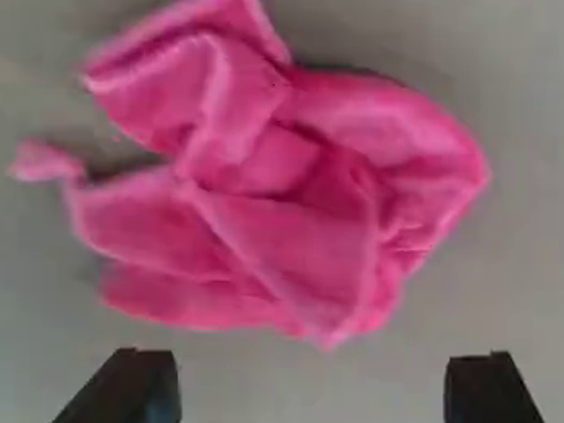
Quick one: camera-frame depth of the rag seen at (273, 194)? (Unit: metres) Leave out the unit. 0.23
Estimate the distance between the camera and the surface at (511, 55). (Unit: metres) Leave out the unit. 0.23
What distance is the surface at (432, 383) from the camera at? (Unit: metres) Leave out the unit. 0.32
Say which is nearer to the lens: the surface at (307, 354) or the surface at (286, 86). surface at (286, 86)
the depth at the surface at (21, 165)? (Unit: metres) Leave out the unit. 0.25
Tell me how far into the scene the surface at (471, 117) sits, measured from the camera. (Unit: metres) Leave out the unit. 0.24
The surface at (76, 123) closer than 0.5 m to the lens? yep
